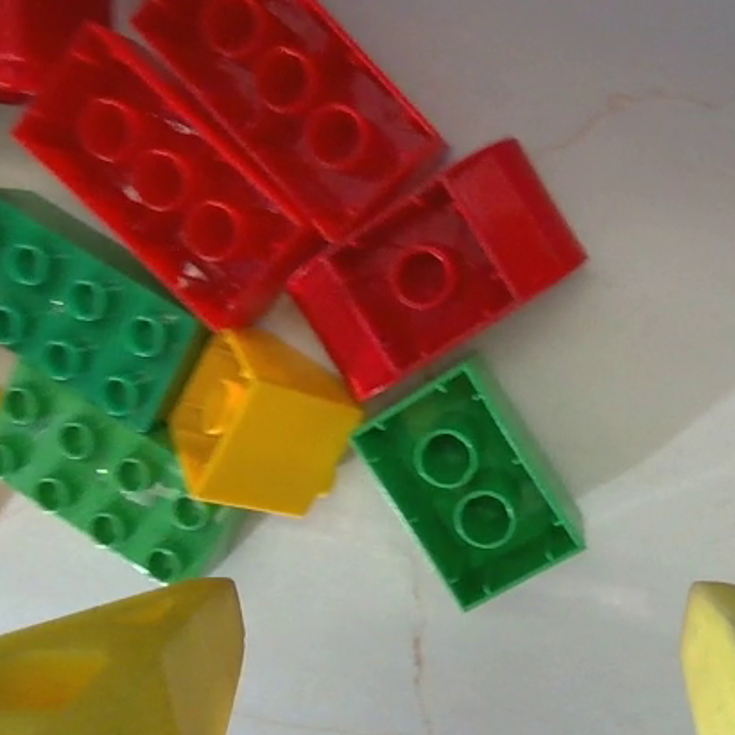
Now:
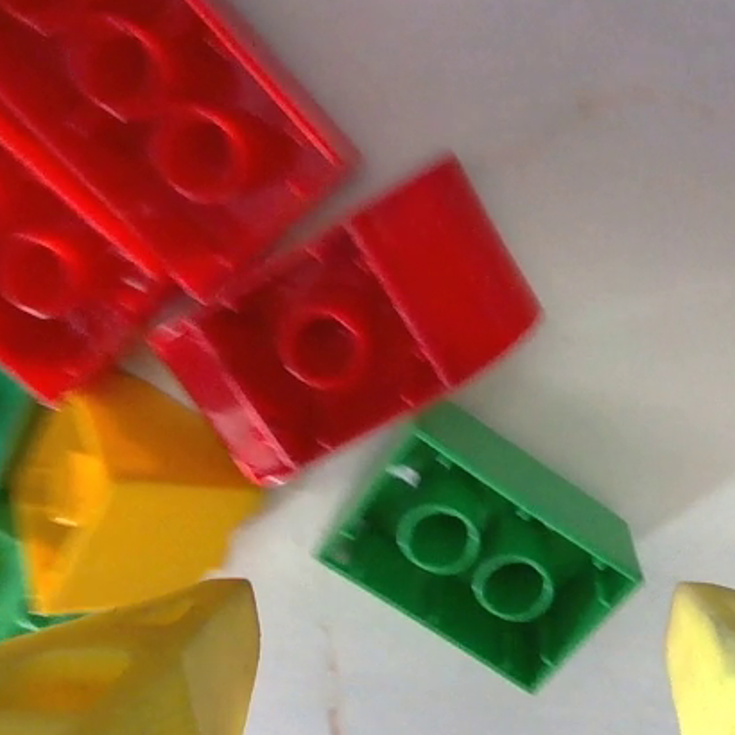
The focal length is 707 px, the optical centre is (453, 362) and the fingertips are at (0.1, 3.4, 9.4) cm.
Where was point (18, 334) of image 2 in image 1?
[196, 278]
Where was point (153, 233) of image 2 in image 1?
[300, 194]
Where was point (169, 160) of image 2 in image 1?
[314, 142]
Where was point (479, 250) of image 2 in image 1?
[537, 201]
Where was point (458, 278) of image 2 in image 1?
[523, 220]
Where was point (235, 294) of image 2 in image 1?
[358, 235]
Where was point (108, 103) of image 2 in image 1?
[276, 105]
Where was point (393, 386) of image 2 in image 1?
[476, 305]
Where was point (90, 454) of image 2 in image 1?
[234, 380]
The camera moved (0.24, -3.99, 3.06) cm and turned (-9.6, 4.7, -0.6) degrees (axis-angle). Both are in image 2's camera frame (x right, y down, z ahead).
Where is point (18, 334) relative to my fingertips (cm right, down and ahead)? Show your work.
In image 1: (196, 278)
Lens distortion: small
With the camera's turn undone = (196, 278) rotated by (9.6, -4.7, 0.6) degrees = (119, 146)
Parallax in y = 146 - 334 = -188 px
Pixels from centre = 146 - 362 = -216 px
Depth = (focal length · move down - pixels from centre · move ahead) / parallax = (707 · (-3.99) - (-216) · 3.06) / (-188) = (-2820.93 - (-660.96)) / (-188) = -2159.97 / (-188) = 11.5 cm
Right of the camera = (x - centre x) · depth / focal length = (18 - 453) · 11.5 / 707 = -7.1 cm
Down from the camera = (y - centre y) · depth / focal length = (334 - 362) · 11.5 / 707 = -0.5 cm
Offset = (right, down, depth) - fingertips = (-7.1, -0.5, 11.5) - (0.1, 3.4, 9.4) = (-7.2, -3.9, 2.1) cm
Between the fingers? no
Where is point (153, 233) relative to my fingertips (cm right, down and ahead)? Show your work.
In image 1: (300, 194)
Lens distortion: small
With the camera's turn undone = (300, 194) rotated by (9.6, -4.7, 0.6) degrees = (230, 55)
Parallax in y = 55 - 233 = -178 px
Pixels from centre = 55 - 362 = -307 px
Depth = (focal length · move down - pixels from centre · move ahead) / parallax = (707 · (-3.99) - (-307) · 3.06) / (-178) = (-2820.93 - (-939.42)) / (-178) = -1881.51 / (-178) = 10.6 cm
Right of the camera = (x - centre x) · depth / focal length = (153 - 453) · 10.6 / 707 = -4.5 cm
Down from the camera = (y - centre y) · depth / focal length = (233 - 362) · 10.6 / 707 = -1.9 cm
Offset = (right, down, depth) - fingertips = (-4.5, -1.9, 10.6) - (0.1, 3.4, 9.4) = (-4.6, -5.3, 1.2) cm
Between the fingers? no
